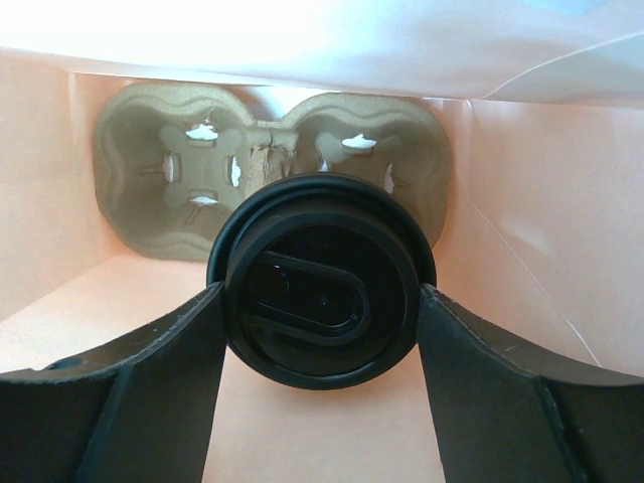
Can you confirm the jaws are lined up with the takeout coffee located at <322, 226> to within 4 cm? yes
